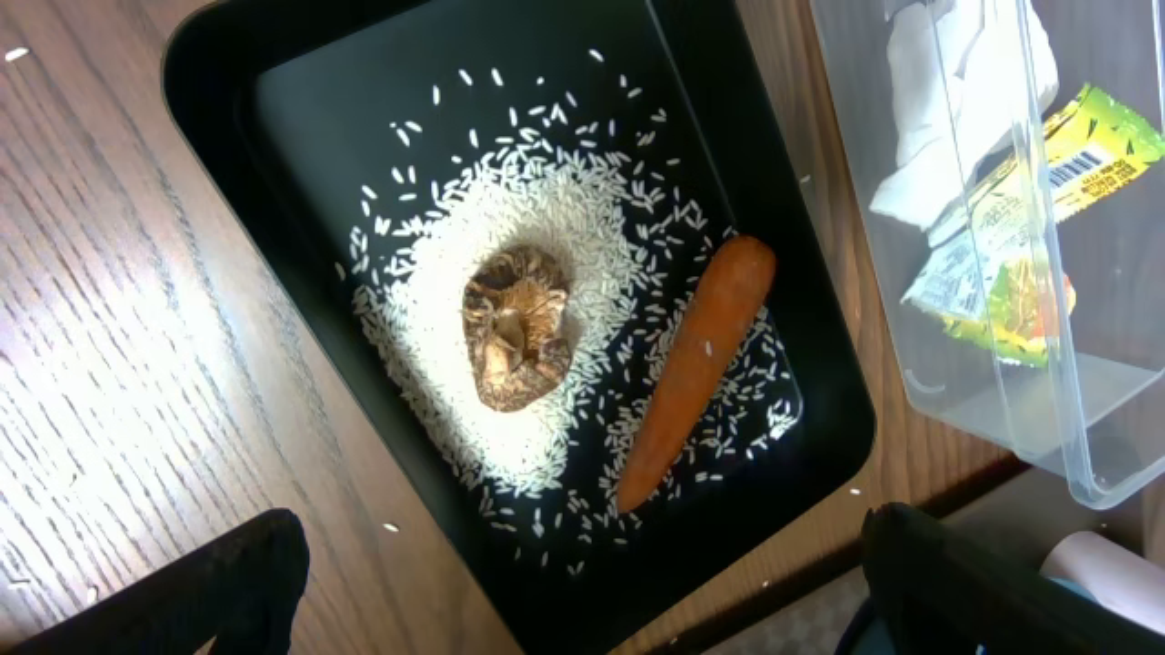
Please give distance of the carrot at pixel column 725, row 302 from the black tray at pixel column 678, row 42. About 0.111 m
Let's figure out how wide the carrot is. About 0.024 m
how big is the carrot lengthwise About 0.134 m
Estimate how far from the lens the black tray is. About 0.246 m
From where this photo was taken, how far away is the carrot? About 0.252 m
